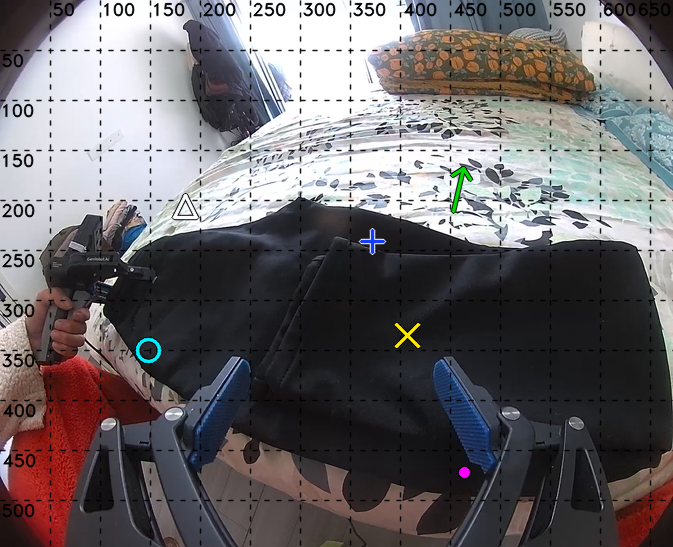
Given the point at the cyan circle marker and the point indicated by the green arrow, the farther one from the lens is the point indicated by the green arrow.
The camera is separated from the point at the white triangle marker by 590mm.
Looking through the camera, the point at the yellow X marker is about 169mm away.
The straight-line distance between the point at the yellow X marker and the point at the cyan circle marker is 255mm.
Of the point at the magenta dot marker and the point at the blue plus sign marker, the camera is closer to the point at the magenta dot marker.
